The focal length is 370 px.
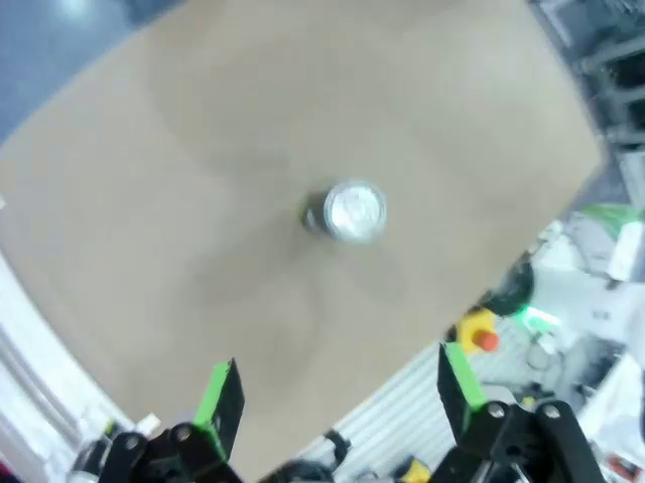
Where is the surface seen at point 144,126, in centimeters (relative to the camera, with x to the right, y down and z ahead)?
(-21.3, -14.5, 38.6)

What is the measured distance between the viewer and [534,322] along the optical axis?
0.679 metres

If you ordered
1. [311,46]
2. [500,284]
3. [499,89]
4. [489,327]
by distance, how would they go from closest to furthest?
1. [311,46]
2. [499,89]
3. [489,327]
4. [500,284]

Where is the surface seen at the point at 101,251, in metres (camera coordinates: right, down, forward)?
(-0.265, 0.004, 0.384)

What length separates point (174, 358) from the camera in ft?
1.368

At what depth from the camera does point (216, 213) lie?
1.370ft

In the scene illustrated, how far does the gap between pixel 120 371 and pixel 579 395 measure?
3.798ft

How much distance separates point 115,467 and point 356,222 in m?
0.270

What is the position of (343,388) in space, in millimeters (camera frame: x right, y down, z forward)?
(28, 194, 478)

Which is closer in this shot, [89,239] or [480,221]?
[89,239]

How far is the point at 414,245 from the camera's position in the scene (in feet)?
1.596

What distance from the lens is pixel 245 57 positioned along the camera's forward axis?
408mm

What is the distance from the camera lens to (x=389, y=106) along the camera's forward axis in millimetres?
459

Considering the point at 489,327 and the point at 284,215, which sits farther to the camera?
the point at 489,327

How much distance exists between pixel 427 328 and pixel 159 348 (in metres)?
0.364

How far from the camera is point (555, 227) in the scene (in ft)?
2.254

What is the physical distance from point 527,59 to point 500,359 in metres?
0.608

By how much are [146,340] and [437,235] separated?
40.9 cm

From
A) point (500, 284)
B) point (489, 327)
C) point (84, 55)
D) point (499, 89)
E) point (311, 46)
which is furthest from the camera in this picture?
point (84, 55)

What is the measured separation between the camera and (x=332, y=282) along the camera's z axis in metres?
0.461

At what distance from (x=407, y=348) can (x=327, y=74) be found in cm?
38.8

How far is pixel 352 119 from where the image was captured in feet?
1.470

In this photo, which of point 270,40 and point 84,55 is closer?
point 270,40
